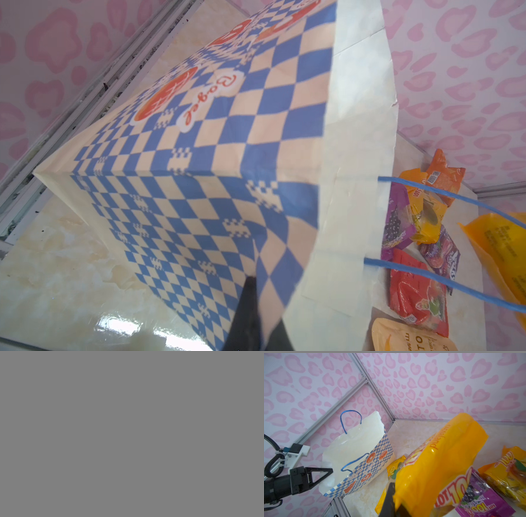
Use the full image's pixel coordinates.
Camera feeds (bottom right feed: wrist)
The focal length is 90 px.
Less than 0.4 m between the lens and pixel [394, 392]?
nope
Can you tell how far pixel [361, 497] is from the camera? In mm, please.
546 mm
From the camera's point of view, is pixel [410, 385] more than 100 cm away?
nope
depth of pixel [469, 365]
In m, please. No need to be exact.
0.36 m
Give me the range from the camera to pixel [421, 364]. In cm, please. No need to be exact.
45 cm
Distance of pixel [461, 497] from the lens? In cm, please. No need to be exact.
9 cm
